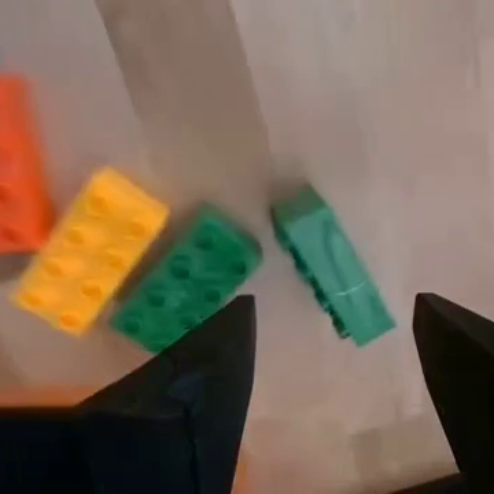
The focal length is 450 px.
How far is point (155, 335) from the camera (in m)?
0.187
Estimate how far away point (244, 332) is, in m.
0.088
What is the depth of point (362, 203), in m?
0.201
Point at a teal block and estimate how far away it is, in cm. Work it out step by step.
Location: (331, 265)
Edge pixels: (306, 282), (356, 252)
Size in the image = √((356 − 306)² + (282 − 252)²) = 58 px
Physical size ≈ 2.3 cm
Distance from the camera = focal length × physical size ÷ size in the image = 450 × 2.3 ÷ 58 = 17.8 cm
